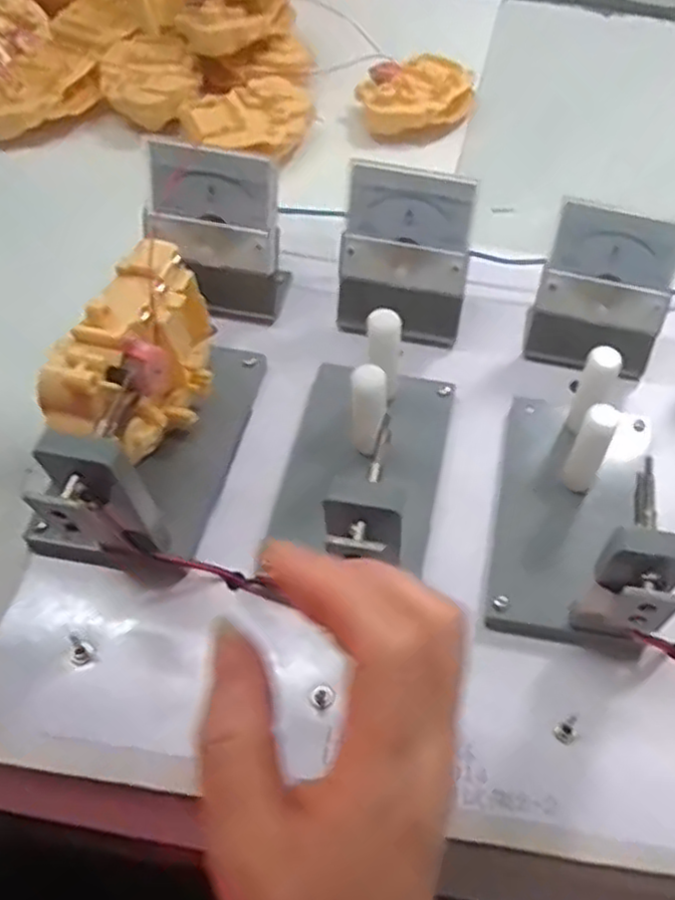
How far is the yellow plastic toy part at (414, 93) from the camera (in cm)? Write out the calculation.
Edges: (355, 97), (474, 97)
Actual span ~ 9.5 cm
Span in the image = 474 - 355 = 119 px
Focal length ~ 730 px
Distance = focal length * actual span / span in the image = 730 * 9.5 / 119 = 58.3 cm
